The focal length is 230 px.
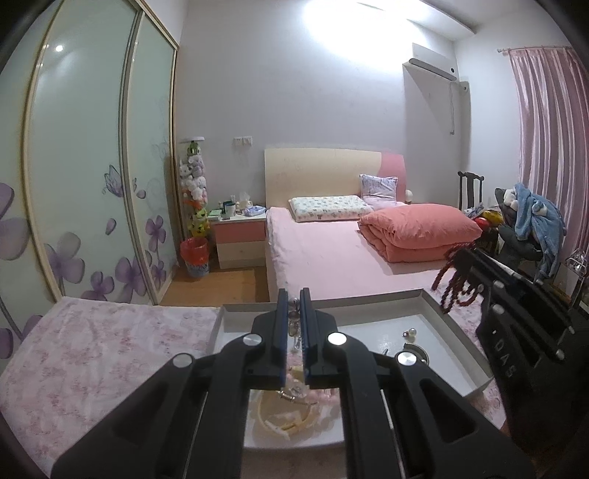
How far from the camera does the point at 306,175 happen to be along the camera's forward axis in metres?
2.074

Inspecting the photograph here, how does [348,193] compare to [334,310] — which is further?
[348,193]

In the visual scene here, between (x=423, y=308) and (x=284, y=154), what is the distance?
193.1 centimetres

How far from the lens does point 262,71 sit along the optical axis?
5.648ft

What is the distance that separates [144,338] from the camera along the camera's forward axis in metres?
0.267

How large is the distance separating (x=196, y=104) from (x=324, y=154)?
1.355 meters

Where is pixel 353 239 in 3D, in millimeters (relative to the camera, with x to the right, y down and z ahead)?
(390, -5, 1446)

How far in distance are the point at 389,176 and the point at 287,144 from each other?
43.41 inches

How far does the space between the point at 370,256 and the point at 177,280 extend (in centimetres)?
157.1

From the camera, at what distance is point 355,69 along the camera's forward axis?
5.940 feet

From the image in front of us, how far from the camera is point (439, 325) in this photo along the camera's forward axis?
0.908 feet

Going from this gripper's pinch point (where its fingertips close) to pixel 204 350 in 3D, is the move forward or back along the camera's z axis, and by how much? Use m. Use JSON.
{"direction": "forward", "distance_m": 0.134}

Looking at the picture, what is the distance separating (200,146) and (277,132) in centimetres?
75.1

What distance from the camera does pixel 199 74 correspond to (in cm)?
162.4

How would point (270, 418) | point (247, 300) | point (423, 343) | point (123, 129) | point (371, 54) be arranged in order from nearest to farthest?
1. point (270, 418)
2. point (423, 343)
3. point (123, 129)
4. point (247, 300)
5. point (371, 54)

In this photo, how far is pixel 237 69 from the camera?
167.6 cm

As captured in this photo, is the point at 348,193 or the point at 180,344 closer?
the point at 180,344

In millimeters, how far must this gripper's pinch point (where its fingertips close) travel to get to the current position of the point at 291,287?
864

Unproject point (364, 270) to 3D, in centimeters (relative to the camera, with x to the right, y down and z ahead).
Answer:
(35.8, 15.2, 109.5)

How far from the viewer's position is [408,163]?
88.09 inches

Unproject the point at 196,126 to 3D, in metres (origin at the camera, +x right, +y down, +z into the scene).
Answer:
(-0.924, -1.087, 1.818)

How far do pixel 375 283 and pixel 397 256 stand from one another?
25.8 cm

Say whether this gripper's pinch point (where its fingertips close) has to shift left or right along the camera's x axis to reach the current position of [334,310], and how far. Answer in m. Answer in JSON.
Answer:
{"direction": "right", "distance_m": 0.061}

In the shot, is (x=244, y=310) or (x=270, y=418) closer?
(x=270, y=418)

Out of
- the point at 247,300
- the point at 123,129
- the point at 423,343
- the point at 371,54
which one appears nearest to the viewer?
the point at 423,343

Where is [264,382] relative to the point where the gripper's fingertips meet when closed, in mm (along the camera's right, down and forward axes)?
(-9, 12, -67)

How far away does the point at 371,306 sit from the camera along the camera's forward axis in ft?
1.082
